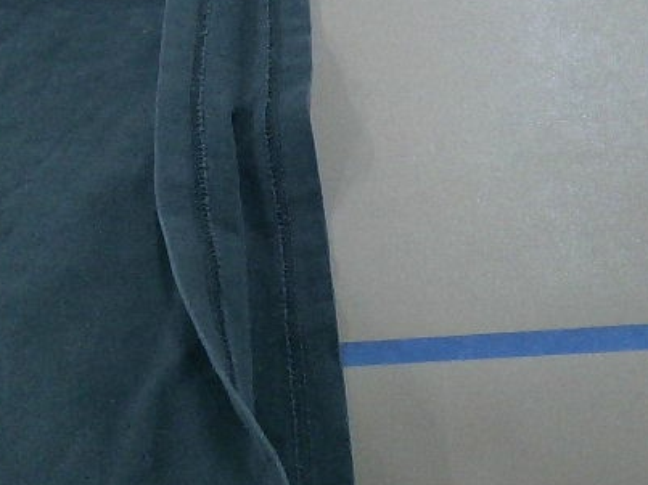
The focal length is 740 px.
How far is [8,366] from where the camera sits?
320 millimetres

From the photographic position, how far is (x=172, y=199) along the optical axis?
0.324 metres

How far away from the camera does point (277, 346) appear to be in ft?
1.002

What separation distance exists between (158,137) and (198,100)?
0.025m

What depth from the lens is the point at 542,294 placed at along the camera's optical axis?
0.966 feet

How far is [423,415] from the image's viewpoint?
287mm

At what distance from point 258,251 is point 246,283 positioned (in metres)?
0.016

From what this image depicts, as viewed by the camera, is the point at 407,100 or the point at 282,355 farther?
the point at 407,100

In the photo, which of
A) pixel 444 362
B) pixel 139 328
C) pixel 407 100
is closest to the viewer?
pixel 444 362

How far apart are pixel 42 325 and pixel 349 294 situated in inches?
5.23

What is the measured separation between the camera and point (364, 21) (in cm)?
35.9

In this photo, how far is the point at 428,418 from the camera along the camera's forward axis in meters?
0.286

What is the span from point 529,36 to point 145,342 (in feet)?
0.719

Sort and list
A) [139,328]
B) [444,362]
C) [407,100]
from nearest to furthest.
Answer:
[444,362] → [139,328] → [407,100]

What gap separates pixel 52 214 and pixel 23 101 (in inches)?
2.84

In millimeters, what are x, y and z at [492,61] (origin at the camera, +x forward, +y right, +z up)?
(337, 77, 83)

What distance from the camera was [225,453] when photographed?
29.3 centimetres

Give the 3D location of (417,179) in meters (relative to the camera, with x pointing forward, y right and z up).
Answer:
(0.323, 0.041, 0.028)

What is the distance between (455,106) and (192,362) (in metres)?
0.160

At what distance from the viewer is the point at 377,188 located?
1.066 feet

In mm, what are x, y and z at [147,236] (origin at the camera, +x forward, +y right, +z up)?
(331, -78, 3)

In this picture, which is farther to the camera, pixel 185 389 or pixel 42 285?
pixel 42 285

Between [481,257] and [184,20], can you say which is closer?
[481,257]
